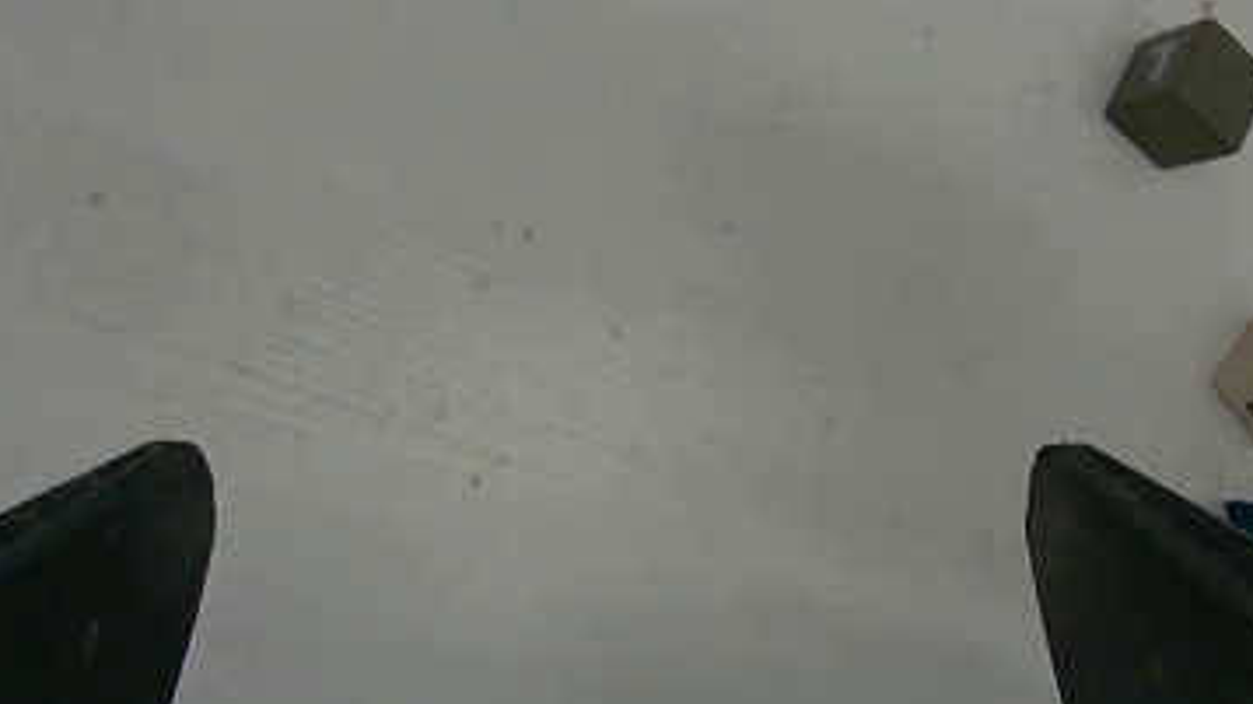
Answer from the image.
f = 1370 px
Input: Is the dark grey-brown cube at (1191, 92) too wide to fit in a gripper that opens to 1.9 cm? Yes or no?
Output: Yes
Input: which way would the dark grey-brown cube at (1191, 92) have to go, left or right, to be in the middle of the frame horizontally?
Output: Left
